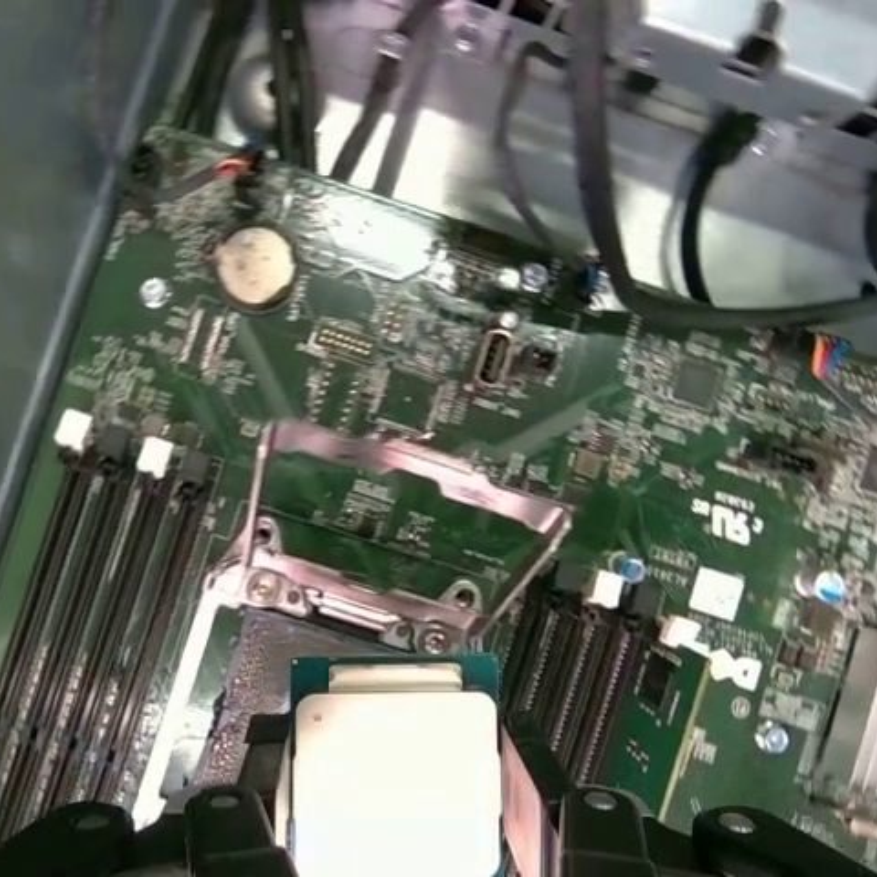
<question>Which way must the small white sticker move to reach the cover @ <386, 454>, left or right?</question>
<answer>left</answer>
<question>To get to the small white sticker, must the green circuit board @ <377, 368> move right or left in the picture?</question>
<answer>right</answer>
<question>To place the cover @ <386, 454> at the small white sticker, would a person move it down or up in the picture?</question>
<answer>down</answer>
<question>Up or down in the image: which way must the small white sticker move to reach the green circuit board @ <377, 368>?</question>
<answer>up</answer>
